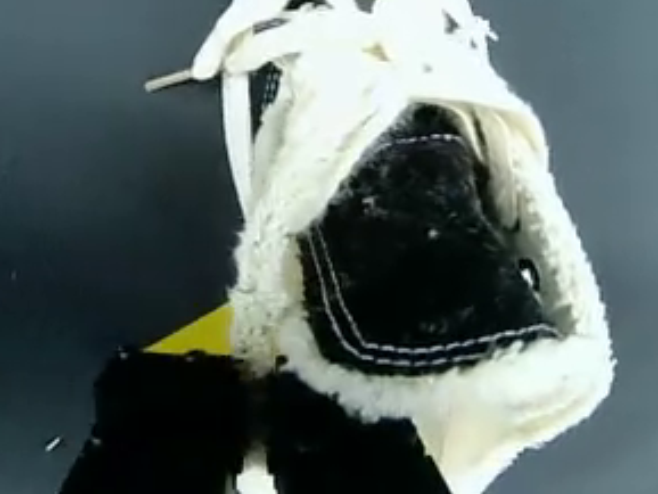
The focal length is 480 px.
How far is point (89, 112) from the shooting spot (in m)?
0.155

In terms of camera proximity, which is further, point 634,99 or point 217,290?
point 634,99

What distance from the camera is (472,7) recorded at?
7.82 inches

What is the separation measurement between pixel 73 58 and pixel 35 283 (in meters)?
0.087

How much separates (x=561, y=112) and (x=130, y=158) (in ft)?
0.660

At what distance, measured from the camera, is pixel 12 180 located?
149mm

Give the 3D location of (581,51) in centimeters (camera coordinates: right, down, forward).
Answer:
(14.2, -9.6, 22.1)

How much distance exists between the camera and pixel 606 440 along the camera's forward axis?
9.84 inches

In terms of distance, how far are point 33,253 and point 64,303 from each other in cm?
2.2

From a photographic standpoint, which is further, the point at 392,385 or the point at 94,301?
the point at 94,301

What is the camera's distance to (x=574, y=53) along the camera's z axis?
22.0 cm

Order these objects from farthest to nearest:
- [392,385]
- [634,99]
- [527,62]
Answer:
[634,99] > [527,62] > [392,385]

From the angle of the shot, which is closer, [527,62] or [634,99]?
[527,62]

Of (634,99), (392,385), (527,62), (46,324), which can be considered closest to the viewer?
(392,385)

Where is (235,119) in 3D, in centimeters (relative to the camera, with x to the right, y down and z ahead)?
(-3.3, -4.6, 16.6)

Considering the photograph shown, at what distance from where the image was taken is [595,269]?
9.07 inches

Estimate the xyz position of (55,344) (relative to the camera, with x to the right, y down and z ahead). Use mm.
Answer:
(-99, 42, 158)

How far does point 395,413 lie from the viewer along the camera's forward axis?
8.2cm

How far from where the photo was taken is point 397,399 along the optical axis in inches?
3.24

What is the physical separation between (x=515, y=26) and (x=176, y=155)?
0.562ft

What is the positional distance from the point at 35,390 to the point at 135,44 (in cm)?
14.2

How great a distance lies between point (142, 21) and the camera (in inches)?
6.21

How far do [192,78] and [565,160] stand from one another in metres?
0.180
